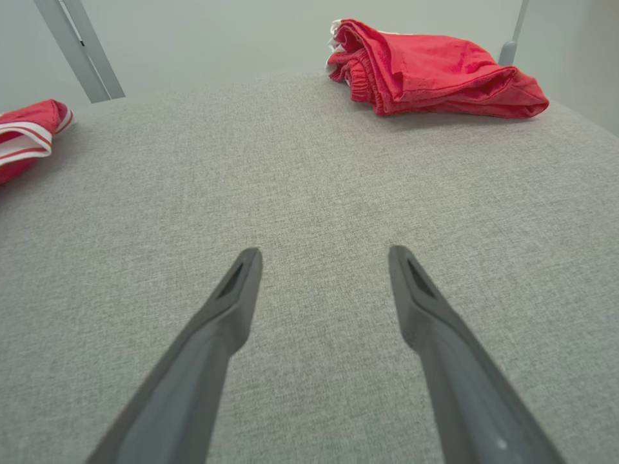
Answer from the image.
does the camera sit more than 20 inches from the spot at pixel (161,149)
No.
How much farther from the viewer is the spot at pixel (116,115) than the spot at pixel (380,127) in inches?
2.6
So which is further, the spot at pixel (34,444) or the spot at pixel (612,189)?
spot at pixel (612,189)
